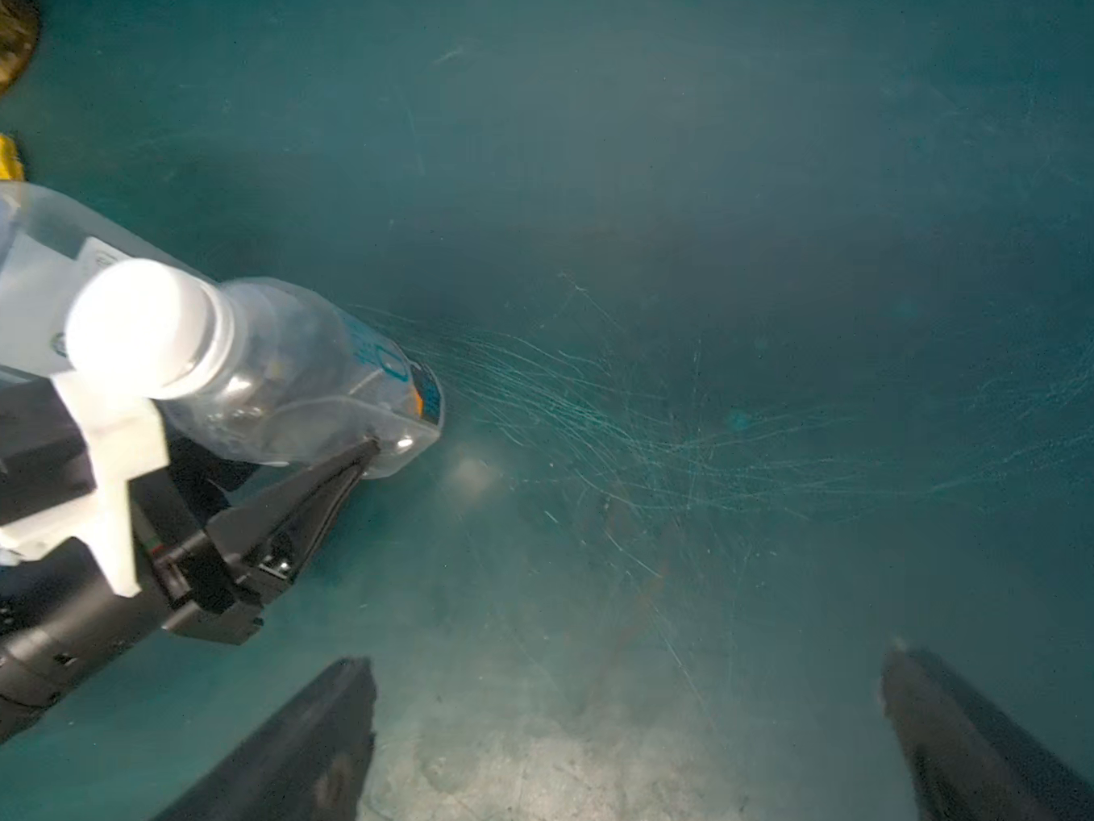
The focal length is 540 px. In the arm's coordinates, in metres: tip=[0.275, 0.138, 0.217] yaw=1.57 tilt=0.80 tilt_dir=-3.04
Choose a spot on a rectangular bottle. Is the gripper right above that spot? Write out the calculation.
Rectangular bottle: at (15, 282)
Going straight down, the gripper lands at: (664, 623)
Error right in the picture ~ -0.281 m
Error up in the picture ~ 0.134 m
Picture right, in the arm's axes = (cos(yaw), sin(yaw)) = (cos(1.57), sin(1.57)) = (0.001, 1.000)
Picture up, in the arm's axes = (-sin(yaw), cos(yaw)) = (-1.000, 0.001)
Move = error right * picture right + error up * picture up = -0.281 * (0.001, 1.000) + 0.134 * (-1.000, 0.001) = (-0.134, -0.281) m
Goal = tip + move = (0.275, 0.138) + (-0.134, -0.281) = (0.141, -0.143) m
Length of the move = sqrt((-0.134)**2 + (-0.281)**2) = 0.311 m
Lined up (within 0.02 m)? 0.311 >= 0.02, so no
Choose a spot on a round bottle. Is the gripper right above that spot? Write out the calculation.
Round bottle: at (292, 365)
Going straight down, the gripper lands at: (664, 623)
Error right in the picture ~ -0.139 m
Error up in the picture ~ 0.092 m
Picture right, in the arm's axes = (cos(yaw), sin(yaw)) = (cos(1.57), sin(1.57)) = (0.001, 1.000)
Picture up, in the arm's axes = (-sin(yaw), cos(yaw)) = (-1.000, 0.001)
Move = error right * picture right + error up * picture up = -0.139 * (0.001, 1.000) + 0.092 * (-1.000, 0.001) = (-0.092, -0.139) m
Goal = tip + move = (0.275, 0.138) + (-0.092, -0.139) = (0.183, -0.001) m
Length of the move = sqrt((-0.092)**2 + (-0.139)**2) = 0.167 m
Lined up (within 0.02 m)? 0.167 >= 0.02, so no
